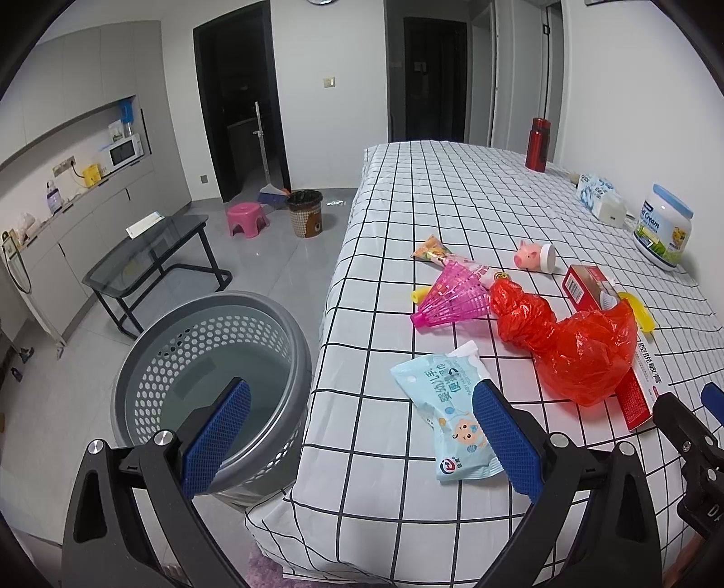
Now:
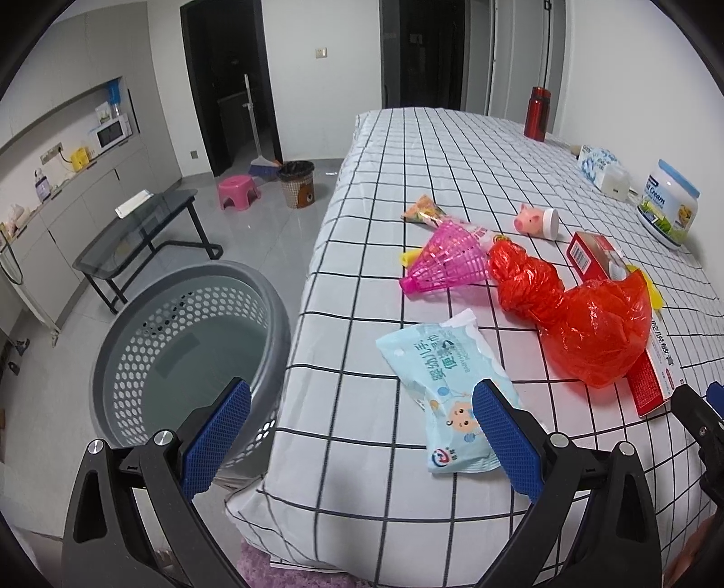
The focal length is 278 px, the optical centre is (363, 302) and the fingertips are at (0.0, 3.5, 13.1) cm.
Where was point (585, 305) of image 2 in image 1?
[572, 335]
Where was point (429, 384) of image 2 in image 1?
[437, 405]
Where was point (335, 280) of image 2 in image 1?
[353, 314]
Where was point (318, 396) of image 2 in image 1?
[340, 417]
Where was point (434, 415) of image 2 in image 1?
[442, 431]
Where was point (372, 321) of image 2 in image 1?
[387, 352]
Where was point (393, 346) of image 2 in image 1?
[406, 373]
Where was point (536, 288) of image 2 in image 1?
[531, 321]
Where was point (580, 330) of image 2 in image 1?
[567, 356]
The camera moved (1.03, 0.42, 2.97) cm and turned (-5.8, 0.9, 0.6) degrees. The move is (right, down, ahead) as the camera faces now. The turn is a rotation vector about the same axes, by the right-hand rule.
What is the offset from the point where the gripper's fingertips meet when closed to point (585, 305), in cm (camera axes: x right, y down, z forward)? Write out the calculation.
Match in image 1: (572, 335)
Lens distortion: large, but it has little effect on this depth
Without the rotation = (572, 335) rotated by (5.8, -0.9, -0.6) degrees = (564, 304)
Shift in x = 564 - 585 = -21 px
Pixels from centre = 564 - 363 = 201 px
Depth = (focal length * move right - pixels from centre * move ahead) / shift = (278 * 1.03 - 201 * 2.97) / (-21) = (286.34 - 596.97) / (-21) = -310.63 / (-21) = 14.8 cm
Right of the camera ≈ 15.5 cm
Down from the camera ≈ 0.2 cm
Offset = (right, down, depth) - fingertips = (15.5, 0.2, 14.8) - (0.0, 3.5, 13.1) = (15.5, -3.3, 1.7) cm
Would the fingertips close on that exact spot? no
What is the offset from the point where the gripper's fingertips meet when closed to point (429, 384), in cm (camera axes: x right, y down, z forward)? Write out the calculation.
Match in image 1: (437, 405)
Lens distortion: too large to triangulate
Depth ≈ 14.5 cm
Right of the camera ≈ 3.6 cm
Down from the camera ≈ 4.5 cm
Offset = (right, down, depth) - fingertips = (3.6, 4.5, 14.5) - (0.0, 3.5, 13.1) = (3.6, 1.0, 1.4) cm
Would the fingertips close on that exact spot? maybe
